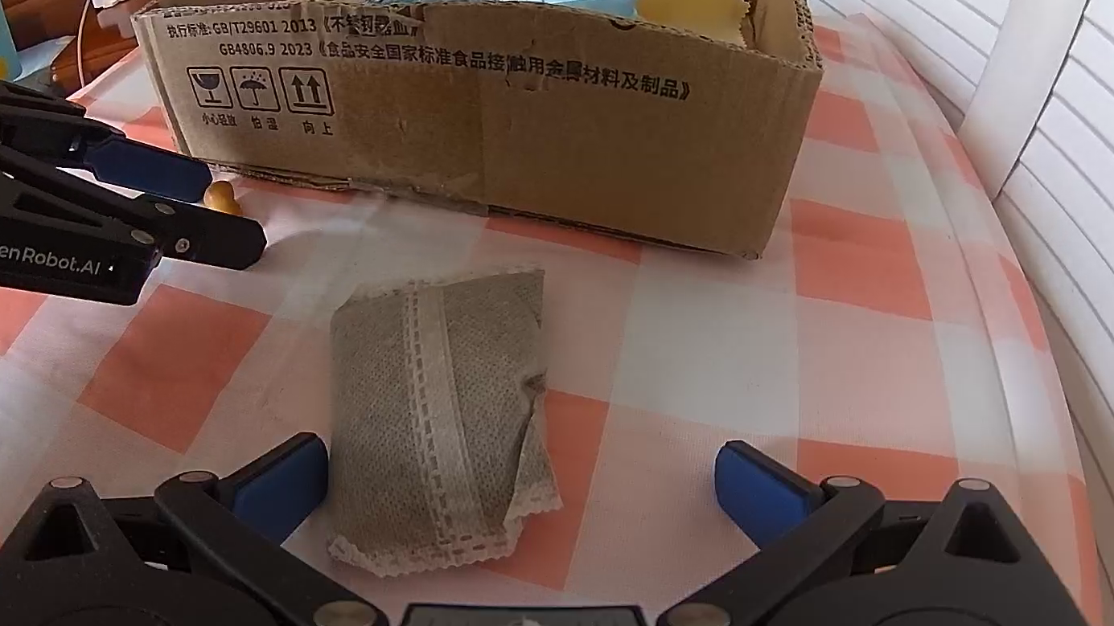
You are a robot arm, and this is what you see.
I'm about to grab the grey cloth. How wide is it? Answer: Somewhere near 53 mm.
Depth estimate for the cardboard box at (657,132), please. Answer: The cardboard box at (657,132) sits about 169 mm away.
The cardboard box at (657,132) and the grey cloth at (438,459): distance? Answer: ~110 mm
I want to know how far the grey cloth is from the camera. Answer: Somewhere near 135 mm.
